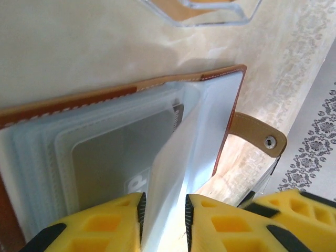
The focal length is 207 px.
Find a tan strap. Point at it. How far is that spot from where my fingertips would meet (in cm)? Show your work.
Where the fingertips would meet: at (166, 203), depth ~ 9.4 cm
Tan strap: at (252, 131), depth ~ 16.5 cm
Forward = object depth - fingertip depth = 16.5 - 9.4 = 7.1 cm
Right of the fingertips ~ 7.0 cm
Down from the fingertips ~ -3.1 cm
Straight-line distance = sqrt(forward**2 + right**2 + down**2) = sqrt(7.1**2 + 7.0**2 + (-3.1)**2) = 10.4 cm
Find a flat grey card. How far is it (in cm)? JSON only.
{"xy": [105, 157], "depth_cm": 7.1}
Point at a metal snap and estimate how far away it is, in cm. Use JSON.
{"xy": [270, 141], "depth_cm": 15.7}
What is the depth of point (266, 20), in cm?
15.4
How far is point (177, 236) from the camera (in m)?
0.219
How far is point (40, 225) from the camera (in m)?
0.066
